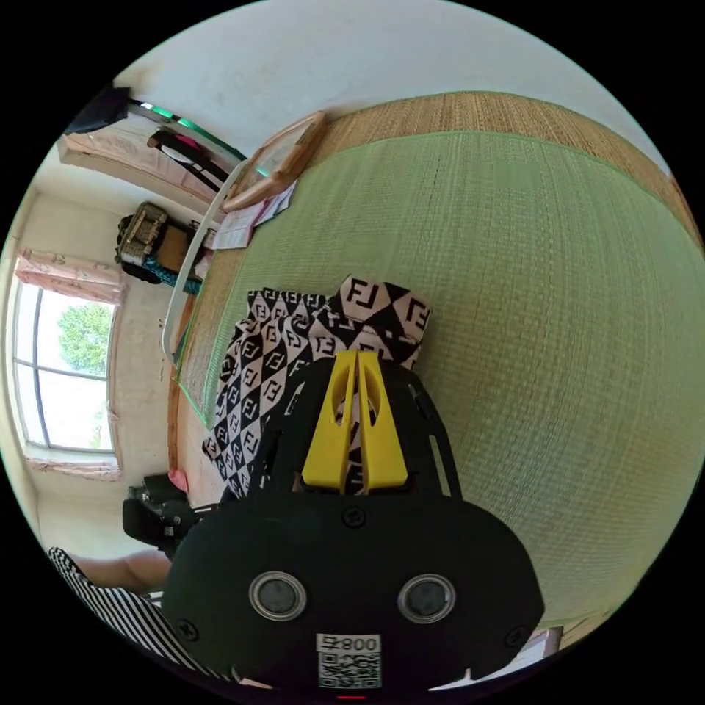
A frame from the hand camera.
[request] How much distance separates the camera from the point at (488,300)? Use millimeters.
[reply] Around 193 millimeters.
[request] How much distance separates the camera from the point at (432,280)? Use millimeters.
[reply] Around 228 millimeters.
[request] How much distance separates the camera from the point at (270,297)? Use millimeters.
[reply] Around 321 millimeters.
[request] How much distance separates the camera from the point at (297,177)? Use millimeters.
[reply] Around 416 millimeters.
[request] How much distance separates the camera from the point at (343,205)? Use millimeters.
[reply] Around 317 millimeters.
